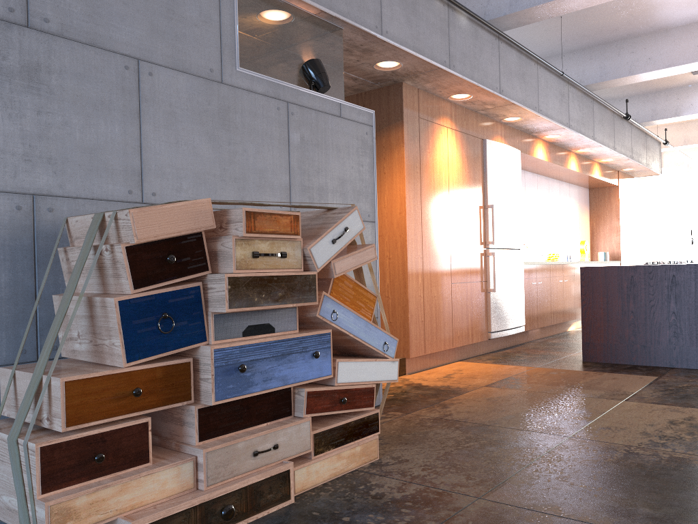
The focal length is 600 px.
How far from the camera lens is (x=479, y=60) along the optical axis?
575 cm

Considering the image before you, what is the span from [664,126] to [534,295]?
749 cm

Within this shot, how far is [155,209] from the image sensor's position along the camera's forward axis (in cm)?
217

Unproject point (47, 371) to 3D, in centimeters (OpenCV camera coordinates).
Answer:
(-113, 33, 208)

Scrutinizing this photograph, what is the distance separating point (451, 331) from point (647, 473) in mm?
3464

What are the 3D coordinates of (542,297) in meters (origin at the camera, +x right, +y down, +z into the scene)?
(2.26, 0.30, 8.16)

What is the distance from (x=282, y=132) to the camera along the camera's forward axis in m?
3.67

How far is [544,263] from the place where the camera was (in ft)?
27.0

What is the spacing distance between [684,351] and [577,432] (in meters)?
2.65

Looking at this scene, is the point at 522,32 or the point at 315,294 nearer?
the point at 315,294

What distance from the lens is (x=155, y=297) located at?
86.7 inches

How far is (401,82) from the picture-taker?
220 inches

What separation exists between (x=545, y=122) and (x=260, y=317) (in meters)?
5.72

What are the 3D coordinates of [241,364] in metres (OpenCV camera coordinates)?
(-0.53, 0.36, 2.42)

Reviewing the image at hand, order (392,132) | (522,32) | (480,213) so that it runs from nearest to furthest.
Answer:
(392,132)
(480,213)
(522,32)

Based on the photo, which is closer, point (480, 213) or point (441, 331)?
point (441, 331)

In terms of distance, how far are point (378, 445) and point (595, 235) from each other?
9449mm

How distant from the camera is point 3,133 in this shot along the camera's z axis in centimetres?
243

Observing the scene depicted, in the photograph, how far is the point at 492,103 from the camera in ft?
20.9

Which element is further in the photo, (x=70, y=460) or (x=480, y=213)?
(x=480, y=213)

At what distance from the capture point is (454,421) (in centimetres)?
386

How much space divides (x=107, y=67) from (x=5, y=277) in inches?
41.9

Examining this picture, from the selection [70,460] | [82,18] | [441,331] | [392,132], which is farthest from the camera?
[441,331]
